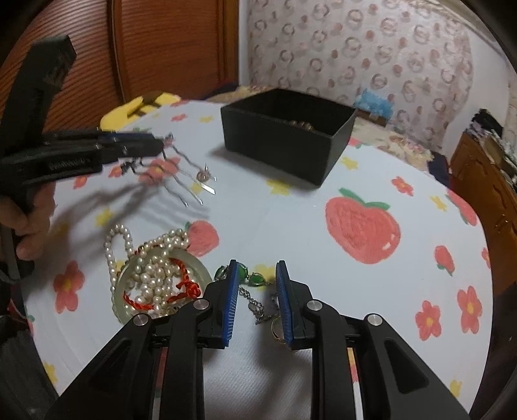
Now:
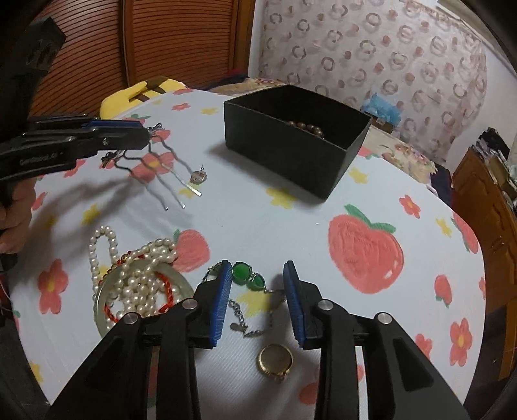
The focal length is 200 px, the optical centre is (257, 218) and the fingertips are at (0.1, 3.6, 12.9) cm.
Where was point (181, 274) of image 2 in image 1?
[194, 257]
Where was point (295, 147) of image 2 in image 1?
[287, 141]
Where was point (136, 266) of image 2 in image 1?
[153, 253]
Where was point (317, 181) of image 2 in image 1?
[310, 169]
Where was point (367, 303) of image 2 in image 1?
[368, 272]
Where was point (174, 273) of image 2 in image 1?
[188, 257]
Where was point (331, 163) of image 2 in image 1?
[320, 152]
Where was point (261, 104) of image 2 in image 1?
[254, 107]
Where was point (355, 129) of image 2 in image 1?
[342, 121]
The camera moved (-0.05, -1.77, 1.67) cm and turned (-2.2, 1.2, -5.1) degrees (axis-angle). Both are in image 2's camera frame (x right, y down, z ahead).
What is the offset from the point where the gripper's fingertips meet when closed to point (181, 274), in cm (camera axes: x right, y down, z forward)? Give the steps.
In image 1: (194, 257)
Lens distortion: too large to triangulate
Estimated depth ≈ 11.5 cm
Right of the camera ≈ -4.8 cm
Down from the camera ≈ 3.6 cm
Offset = (right, down, depth) - fingertips = (-4.8, 3.6, 11.5) - (0.1, 3.6, 12.9) = (-4.9, 0.0, -1.4) cm
Would the fingertips close on that exact spot? maybe
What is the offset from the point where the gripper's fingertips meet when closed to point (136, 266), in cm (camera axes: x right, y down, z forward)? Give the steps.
In image 1: (153, 253)
Lens distortion: too large to triangulate
Estimated depth ≈ 10.9 cm
Right of the camera ≈ -7.8 cm
Down from the camera ≈ 3.1 cm
Offset = (right, down, depth) - fingertips = (-7.8, 3.1, 10.9) - (0.1, 3.6, 12.9) = (-7.9, -0.5, -2.0) cm
Would the fingertips close on that exact spot? no
